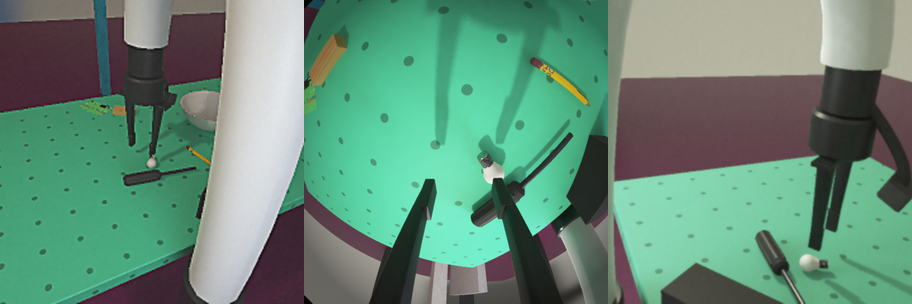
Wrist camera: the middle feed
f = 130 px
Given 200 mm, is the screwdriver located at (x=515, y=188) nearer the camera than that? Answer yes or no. Yes.
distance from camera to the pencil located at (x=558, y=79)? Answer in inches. Close to 3.3 in.
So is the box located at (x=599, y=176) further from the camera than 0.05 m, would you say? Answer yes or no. Yes.
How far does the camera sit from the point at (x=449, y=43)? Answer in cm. About 8.6 cm.
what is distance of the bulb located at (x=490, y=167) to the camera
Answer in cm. Maybe 11.7 cm.
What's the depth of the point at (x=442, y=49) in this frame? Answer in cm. Roughly 8.9 cm.
